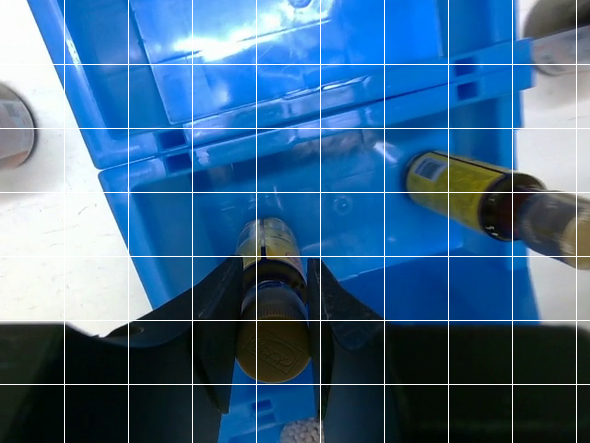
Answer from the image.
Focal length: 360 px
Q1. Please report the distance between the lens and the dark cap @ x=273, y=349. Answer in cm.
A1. 12.7 cm

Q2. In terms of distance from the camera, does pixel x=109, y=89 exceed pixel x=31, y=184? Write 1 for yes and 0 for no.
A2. 0

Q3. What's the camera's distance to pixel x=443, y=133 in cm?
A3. 27.5 cm

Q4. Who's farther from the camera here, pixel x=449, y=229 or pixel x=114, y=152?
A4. pixel x=449, y=229

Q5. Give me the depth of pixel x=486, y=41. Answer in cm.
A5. 21.8 cm

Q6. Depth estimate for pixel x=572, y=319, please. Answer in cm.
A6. 34.2 cm

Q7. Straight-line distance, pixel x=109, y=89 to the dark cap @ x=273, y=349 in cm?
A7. 13.9 cm

